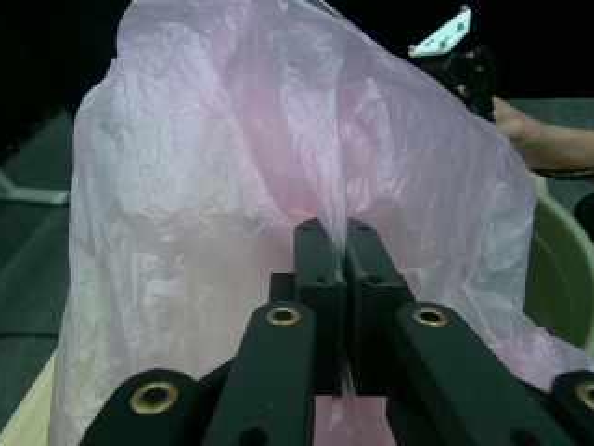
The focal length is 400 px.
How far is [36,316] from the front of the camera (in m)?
1.434

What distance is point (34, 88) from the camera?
7.757ft

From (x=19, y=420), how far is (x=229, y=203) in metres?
0.497

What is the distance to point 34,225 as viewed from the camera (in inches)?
70.26

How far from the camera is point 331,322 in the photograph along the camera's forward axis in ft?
0.268

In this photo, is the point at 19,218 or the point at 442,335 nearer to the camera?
the point at 442,335

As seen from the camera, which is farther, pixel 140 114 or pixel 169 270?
pixel 140 114

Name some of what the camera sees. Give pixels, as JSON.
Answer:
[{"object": "bag", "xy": [292, 177]}]

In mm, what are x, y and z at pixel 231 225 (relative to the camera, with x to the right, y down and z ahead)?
(-24, 1, 145)

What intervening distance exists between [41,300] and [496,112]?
1620mm

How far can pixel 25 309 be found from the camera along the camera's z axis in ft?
4.808

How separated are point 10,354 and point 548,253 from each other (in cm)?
161.7

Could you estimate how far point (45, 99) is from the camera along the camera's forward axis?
244.1 centimetres

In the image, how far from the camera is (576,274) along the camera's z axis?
266 millimetres

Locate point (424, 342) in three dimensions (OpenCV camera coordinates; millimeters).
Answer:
(20, 19, 64)

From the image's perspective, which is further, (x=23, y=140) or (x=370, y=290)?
(x=23, y=140)

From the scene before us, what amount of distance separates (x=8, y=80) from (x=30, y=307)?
1.480 meters

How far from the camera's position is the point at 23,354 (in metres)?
1.337
